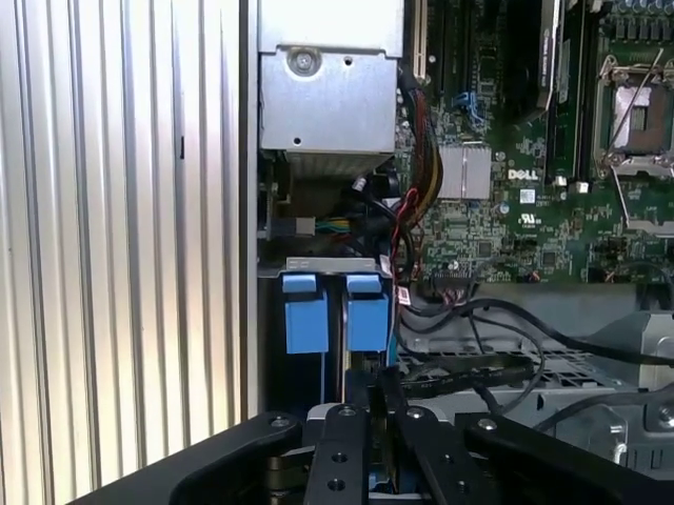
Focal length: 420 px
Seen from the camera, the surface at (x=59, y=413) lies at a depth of 33.5 cm.
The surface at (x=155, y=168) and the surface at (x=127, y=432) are 22.0 cm apart.
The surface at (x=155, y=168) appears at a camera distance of 33.2 cm.
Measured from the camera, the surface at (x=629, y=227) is 33.3 cm away.
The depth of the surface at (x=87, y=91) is 32.1 cm.
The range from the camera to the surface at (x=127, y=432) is 34.4 cm.
